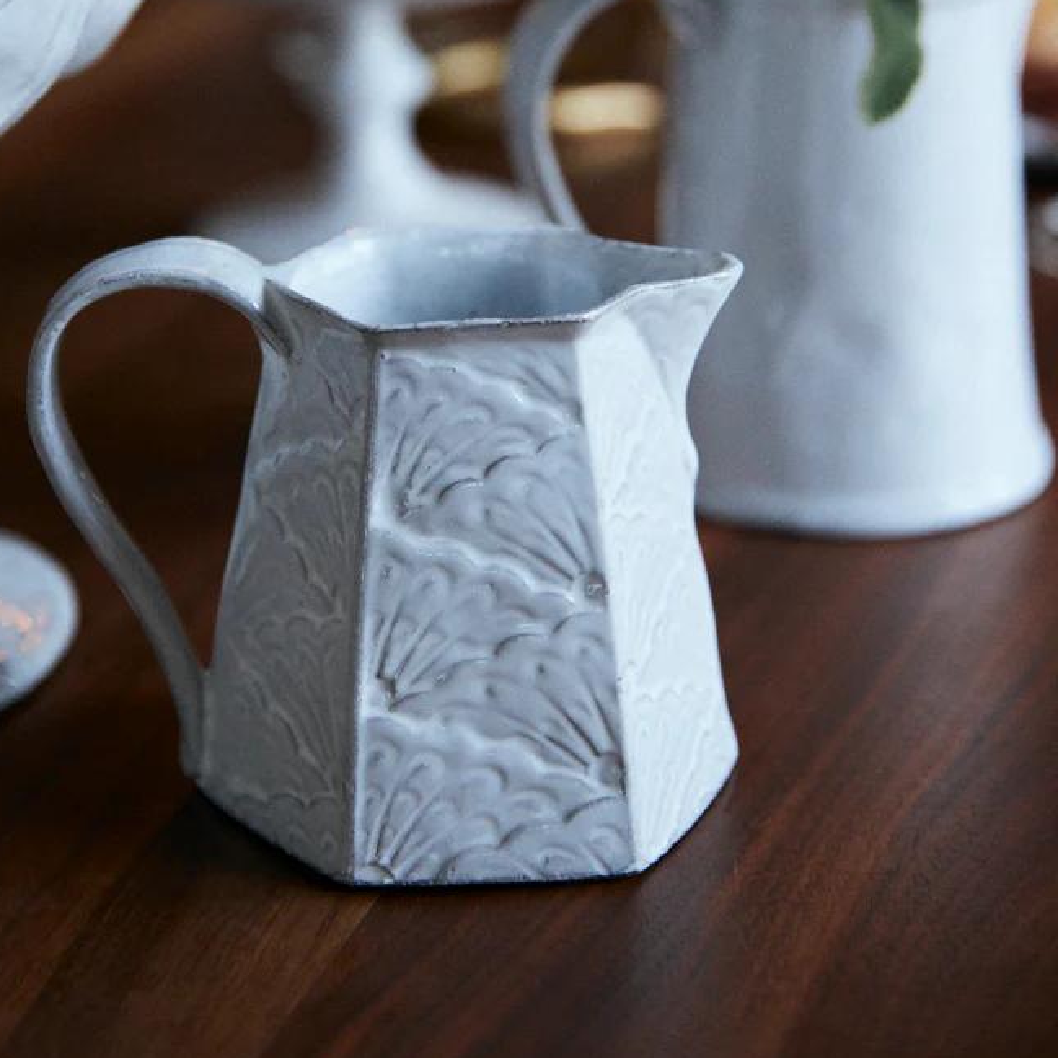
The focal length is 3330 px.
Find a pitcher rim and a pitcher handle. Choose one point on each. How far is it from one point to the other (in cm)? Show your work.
Pitcher rim: pixel (506, 321), depth: about 61.6 cm
Pitcher handle: pixel (75, 468), depth: about 66.6 cm
Difference across the image: about 9.0 cm
Depth difference = 66.6 - 61.6 = 5.0 cm
Total distance = sqrt(difference across the image^2 + depth difference^2) = sqrt(9.0^2 + 5.0^2) = 10.3 cm
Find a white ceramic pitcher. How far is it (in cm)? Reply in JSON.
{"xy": [447, 553], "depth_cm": 62.3}
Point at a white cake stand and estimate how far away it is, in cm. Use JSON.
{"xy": [372, 54], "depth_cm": 103.2}
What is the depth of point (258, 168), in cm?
106.1
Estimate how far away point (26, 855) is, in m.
0.66
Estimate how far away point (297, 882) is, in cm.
64.4
